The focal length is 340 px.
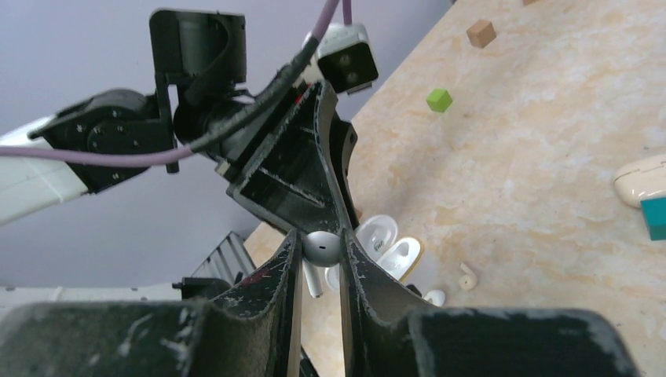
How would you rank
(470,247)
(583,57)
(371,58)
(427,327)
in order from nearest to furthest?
1. (427,327)
2. (371,58)
3. (470,247)
4. (583,57)

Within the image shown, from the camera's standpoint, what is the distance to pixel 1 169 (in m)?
0.23

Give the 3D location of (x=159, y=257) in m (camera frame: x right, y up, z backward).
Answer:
(-0.337, -0.129, -0.653)

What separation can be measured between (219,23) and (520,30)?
0.50 meters

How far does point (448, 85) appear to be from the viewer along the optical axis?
56.5cm

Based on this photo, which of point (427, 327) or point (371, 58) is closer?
point (427, 327)

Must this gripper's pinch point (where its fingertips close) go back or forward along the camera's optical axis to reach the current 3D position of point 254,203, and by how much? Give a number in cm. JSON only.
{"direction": "forward", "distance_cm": 5.7}

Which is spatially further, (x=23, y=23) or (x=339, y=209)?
(x=23, y=23)

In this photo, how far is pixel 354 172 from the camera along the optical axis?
0.58 m

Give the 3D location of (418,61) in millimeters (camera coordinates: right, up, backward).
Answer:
(168, 253, -662)

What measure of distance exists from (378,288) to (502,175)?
373mm

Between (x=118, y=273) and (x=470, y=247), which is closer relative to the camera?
(x=470, y=247)

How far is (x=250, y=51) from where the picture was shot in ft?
1.97

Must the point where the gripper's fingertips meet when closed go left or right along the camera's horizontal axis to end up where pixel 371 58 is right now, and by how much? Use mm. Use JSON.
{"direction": "right", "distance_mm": 33}

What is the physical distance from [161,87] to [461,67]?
49.0 cm

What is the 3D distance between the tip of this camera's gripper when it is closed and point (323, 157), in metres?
0.07

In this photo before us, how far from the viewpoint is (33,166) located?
238 mm

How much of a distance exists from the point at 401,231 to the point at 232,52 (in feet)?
0.98

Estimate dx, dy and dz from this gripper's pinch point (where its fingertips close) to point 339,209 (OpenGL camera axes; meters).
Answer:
(0.008, 0.010, -0.047)

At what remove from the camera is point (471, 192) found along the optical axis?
1.362ft

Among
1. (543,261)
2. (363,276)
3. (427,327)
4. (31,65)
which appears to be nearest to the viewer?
(427,327)

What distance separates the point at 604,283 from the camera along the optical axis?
0.28 metres

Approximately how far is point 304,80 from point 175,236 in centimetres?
53.4

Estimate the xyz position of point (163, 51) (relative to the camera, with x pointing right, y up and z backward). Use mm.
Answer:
(-123, 101, -245)

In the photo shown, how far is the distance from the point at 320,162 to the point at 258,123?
5.1 centimetres

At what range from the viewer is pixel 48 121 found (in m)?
0.25

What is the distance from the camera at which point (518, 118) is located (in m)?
0.44
